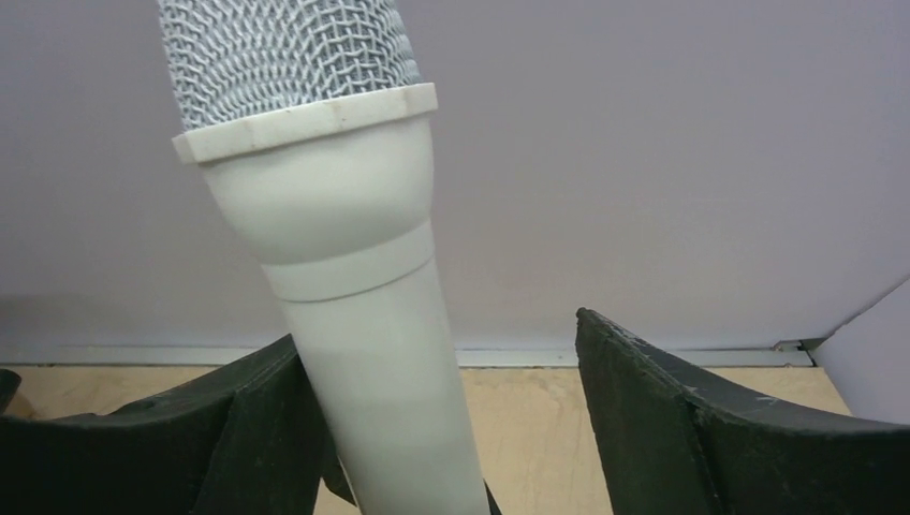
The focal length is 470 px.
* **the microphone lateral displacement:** Left: 0.027 m.
